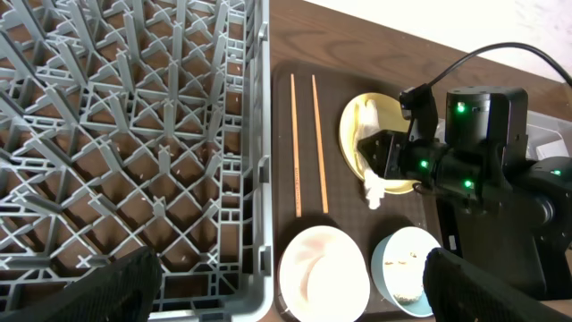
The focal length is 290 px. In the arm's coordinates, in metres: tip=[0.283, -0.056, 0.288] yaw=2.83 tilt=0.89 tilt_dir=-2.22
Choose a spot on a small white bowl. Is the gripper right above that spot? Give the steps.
Small white bowl: at (323, 269)
Going straight down, the gripper lands at: (197, 269)
Error right in the image ≈ 0.165 m
Error up in the image ≈ 0.002 m
Image right, in the arm's axes = (cos(yaw), sin(yaw)) = (cos(2.83), sin(2.83)) = (-0.952, 0.307)
Image up, in the arm's axes = (-sin(yaw), cos(yaw)) = (-0.307, -0.952)
Move = error right × image right + error up × image up = 0.165 × (-0.952, 0.307) + 0.002 × (-0.307, -0.952) = (-0.158, 0.049) m
Target = tip + move = (0.283, -0.056) + (-0.158, 0.049) = (0.125, -0.007) m
Distance to move = √((-0.158)² + 0.049²) = 0.165 m
Lined up (within 0.02 m)? 0.165 ≥ 0.02, so no
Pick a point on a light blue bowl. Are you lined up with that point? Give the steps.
Light blue bowl: at (412, 240)
Going straight down, the gripper lands at: (197, 269)
Error right in the image ≈ 0.318 m
Error up in the image ≈ 0.046 m
Image right, in the arm's axes = (cos(yaw), sin(yaw)) = (cos(2.83), sin(2.83)) = (-0.952, 0.307)
Image up, in the arm's axes = (-sin(yaw), cos(yaw)) = (-0.307, -0.952)
Move = error right × image right + error up × image up = 0.318 × (-0.952, 0.307) + 0.046 × (-0.307, -0.952) = (-0.317, 0.054) m
Target = tip + move = (0.283, -0.056) + (-0.317, 0.054) = (-0.034, -0.002) m
Distance to move = √((-0.317)² + 0.054²) = 0.322 m
Lined up (within 0.02 m)? 0.322 ≥ 0.02, so no
